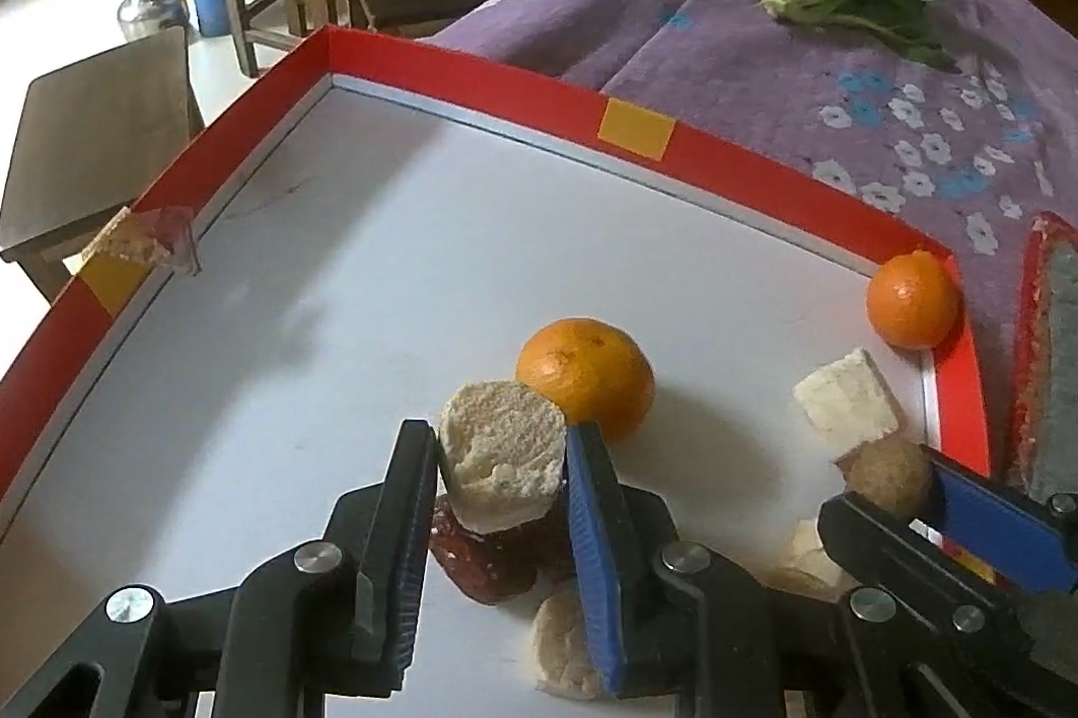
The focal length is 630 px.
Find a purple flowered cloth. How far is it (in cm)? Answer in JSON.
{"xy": [653, 18], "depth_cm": 31.3}
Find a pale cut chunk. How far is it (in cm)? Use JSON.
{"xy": [501, 435], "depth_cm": 11.4}
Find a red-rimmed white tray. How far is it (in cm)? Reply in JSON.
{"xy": [400, 206], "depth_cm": 20.1}
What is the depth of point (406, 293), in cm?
18.2
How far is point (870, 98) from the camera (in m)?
0.293
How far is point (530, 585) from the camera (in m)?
0.126
